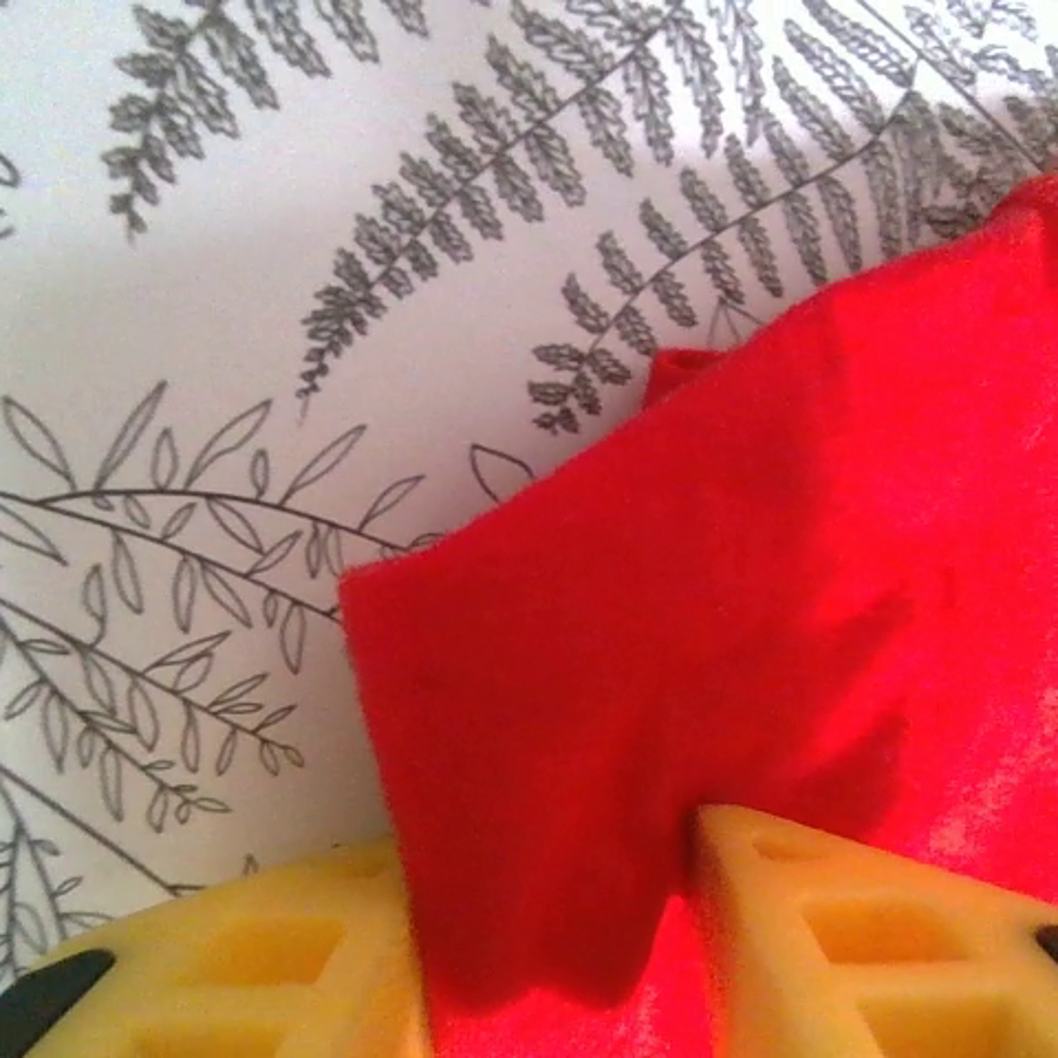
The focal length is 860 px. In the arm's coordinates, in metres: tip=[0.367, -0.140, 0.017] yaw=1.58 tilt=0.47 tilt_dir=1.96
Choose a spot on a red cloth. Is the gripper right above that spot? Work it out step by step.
Red cloth: pixel (900, 585)
Where the gripper would land: (575, 844)
Offset right in the picture: about 0.038 m
Offset up in the picture: about 0.026 m
Picture right, in the arm's axes = (cos(yaw), sin(yaw)) = (cos(1.58), sin(1.58)) = (-0.009, 1.000)
Picture up, in the arm's axes = (-sin(yaw), cos(yaw)) = (-1.000, -0.009)
Move = offset right * picture right + offset up * picture up = 0.038 * (-0.009, 1.000) + 0.026 * (-1.000, -0.009) = (-0.026, 0.038) m
Target = tip + move = (0.367, -0.140) + (-0.026, 0.038) = (0.341, -0.102) m
Distance to move = sqrt((-0.026)^2 + 0.038^2) = 0.046 m
Lined up (within 0.02 m)? 0.046 >= 0.02, so no
